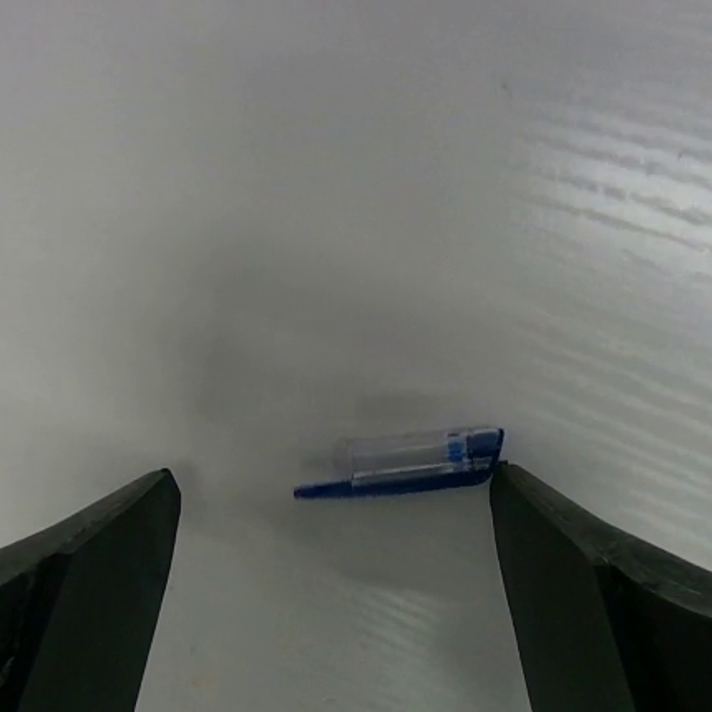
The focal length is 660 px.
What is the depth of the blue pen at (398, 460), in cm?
15.9
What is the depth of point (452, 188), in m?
0.145
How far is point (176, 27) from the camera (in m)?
0.151
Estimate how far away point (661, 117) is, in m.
0.134
